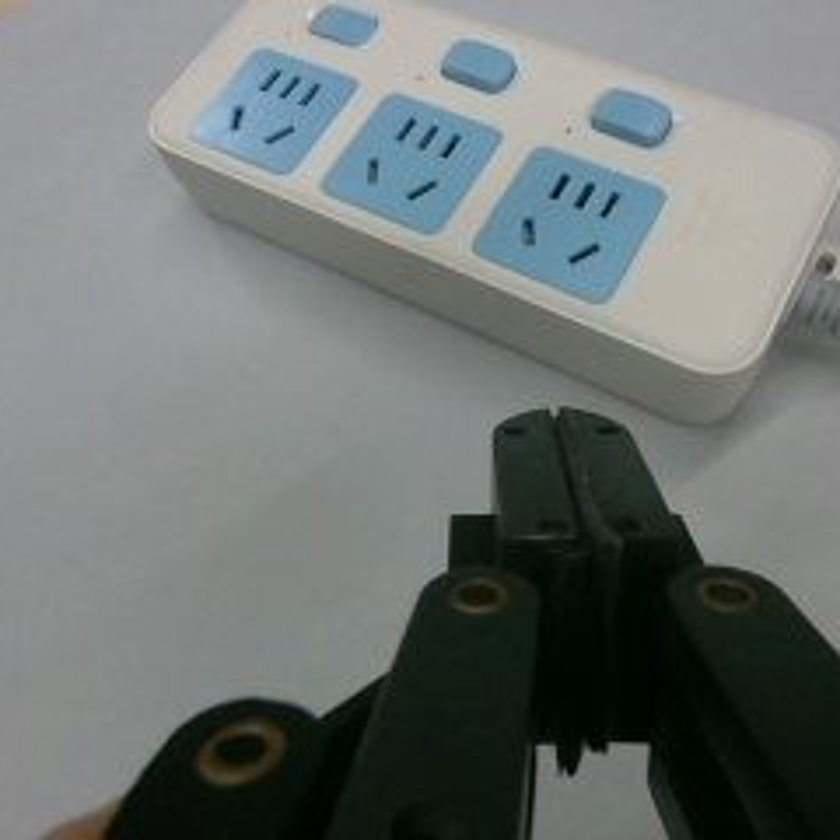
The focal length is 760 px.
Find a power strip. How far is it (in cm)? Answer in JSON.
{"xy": [589, 208], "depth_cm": 17.2}
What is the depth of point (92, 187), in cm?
23.0
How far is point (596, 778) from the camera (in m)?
0.152
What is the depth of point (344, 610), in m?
0.171
